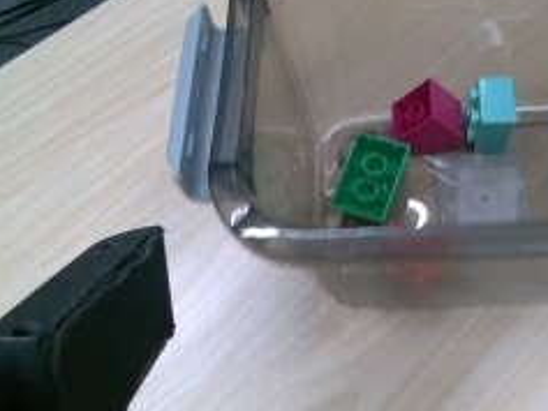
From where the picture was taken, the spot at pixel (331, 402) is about 0.252 meters away.
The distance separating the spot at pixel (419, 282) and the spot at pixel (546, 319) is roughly 0.094 meters.
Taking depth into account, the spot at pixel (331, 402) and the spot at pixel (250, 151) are 0.142 meters apart.
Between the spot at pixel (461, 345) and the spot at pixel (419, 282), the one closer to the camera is the spot at pixel (419, 282).
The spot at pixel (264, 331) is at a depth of 0.277 meters.
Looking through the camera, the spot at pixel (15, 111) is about 0.396 meters away.
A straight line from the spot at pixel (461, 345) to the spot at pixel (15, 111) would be 0.350 meters long.
